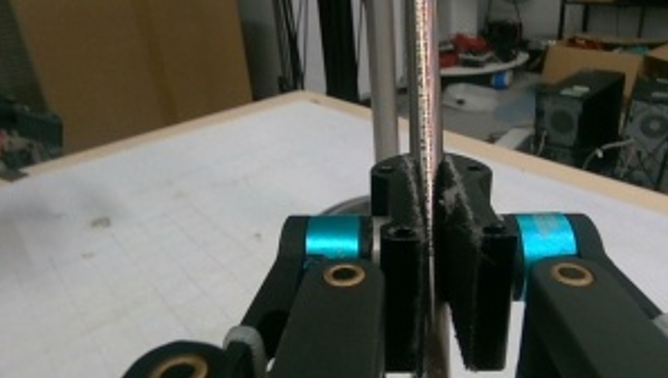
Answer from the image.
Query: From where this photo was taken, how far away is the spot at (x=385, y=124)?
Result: 33.7 centimetres
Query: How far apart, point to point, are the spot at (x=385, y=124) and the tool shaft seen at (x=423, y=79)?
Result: 23.6 centimetres
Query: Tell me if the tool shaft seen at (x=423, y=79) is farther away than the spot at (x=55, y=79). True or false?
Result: False
